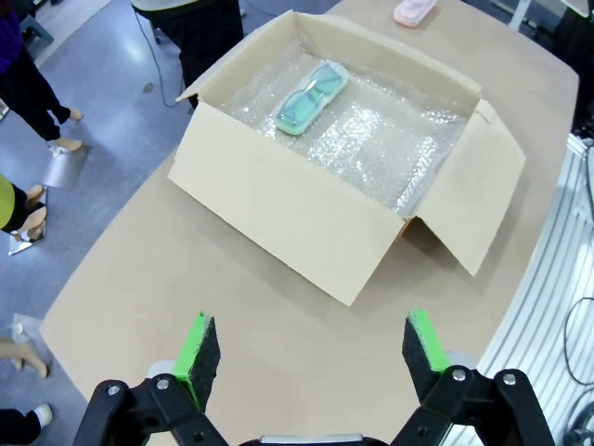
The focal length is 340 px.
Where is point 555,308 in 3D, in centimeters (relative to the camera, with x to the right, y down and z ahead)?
(54.7, 17.0, 54.7)

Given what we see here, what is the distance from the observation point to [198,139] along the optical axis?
1.528 feet

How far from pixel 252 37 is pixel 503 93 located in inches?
19.91

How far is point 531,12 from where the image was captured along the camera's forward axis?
1907 millimetres

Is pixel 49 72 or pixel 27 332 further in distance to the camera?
pixel 49 72

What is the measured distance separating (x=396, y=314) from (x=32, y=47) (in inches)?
145.42

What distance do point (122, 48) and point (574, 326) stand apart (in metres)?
2.853

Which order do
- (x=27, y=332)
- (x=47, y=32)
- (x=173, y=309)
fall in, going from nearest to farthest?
(x=173, y=309) < (x=27, y=332) < (x=47, y=32)

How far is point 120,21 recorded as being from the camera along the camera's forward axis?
216.2cm

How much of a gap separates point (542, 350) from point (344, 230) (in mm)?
520

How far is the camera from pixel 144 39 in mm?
2011

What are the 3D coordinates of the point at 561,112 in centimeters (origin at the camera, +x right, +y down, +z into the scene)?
(58.0, -25.2, 54.3)

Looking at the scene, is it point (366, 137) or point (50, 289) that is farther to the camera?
point (50, 289)

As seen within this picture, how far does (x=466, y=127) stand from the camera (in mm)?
418

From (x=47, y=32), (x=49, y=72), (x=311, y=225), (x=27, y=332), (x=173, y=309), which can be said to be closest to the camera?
(x=311, y=225)

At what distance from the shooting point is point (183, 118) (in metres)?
1.687

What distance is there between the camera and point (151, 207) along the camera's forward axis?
0.519 m

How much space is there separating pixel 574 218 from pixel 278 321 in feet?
2.357

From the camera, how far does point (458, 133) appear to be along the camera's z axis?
1.573 ft

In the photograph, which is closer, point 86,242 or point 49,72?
point 86,242

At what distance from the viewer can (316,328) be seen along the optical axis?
0.439 m

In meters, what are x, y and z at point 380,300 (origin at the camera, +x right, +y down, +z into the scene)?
(0.115, 0.099, 0.447)

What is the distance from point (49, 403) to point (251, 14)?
267.2 centimetres
